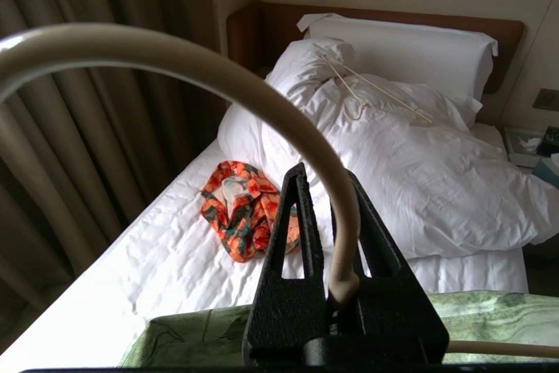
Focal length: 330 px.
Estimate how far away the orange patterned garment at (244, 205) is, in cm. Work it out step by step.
Physical size ~ 23.0 cm
Edges: (213, 227), (273, 186)
Size in the image = sqrt((273 - 213)**2 + (227 - 186)**2) = 73 px
Depth = focal length * physical size / size in the image = 330 * 23.0 / 73 = 104.0 cm
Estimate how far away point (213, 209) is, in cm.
108.5
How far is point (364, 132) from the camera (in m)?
0.918
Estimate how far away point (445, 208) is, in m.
0.876
